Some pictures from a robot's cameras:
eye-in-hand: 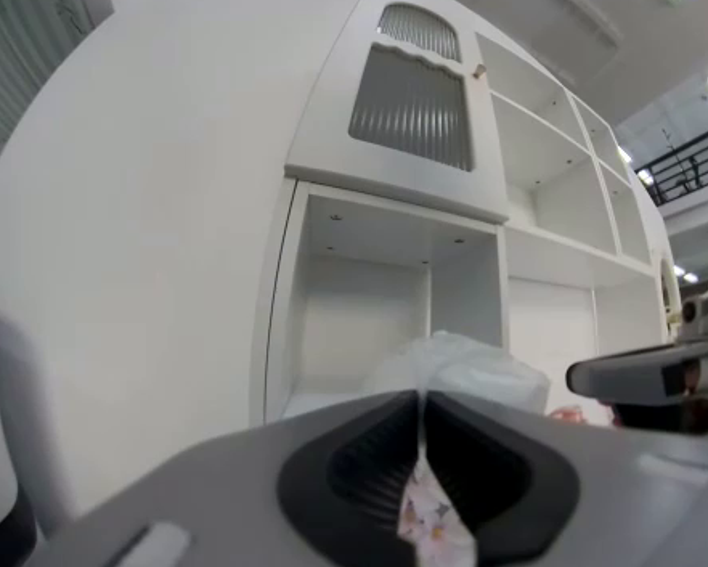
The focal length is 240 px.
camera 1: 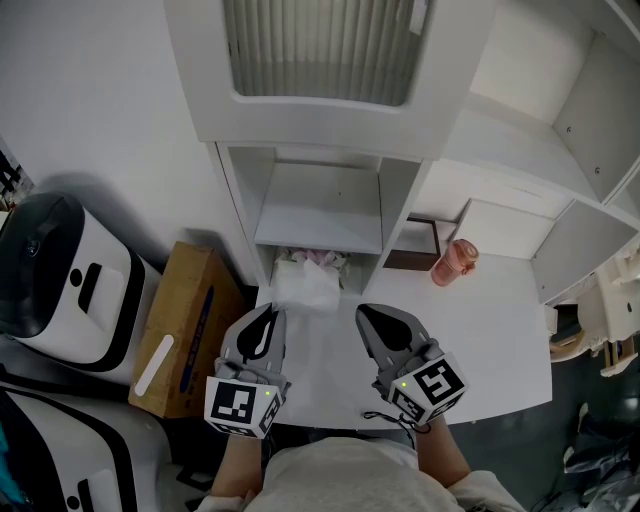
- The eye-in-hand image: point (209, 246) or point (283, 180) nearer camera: point (283, 180)
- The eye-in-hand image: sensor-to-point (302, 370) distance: 46.1 cm
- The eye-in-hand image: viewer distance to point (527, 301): 56.6 cm
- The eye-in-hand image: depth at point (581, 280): 51.7 cm
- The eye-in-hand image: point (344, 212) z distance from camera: 30.0 cm
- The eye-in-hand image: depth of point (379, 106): 29.0 cm
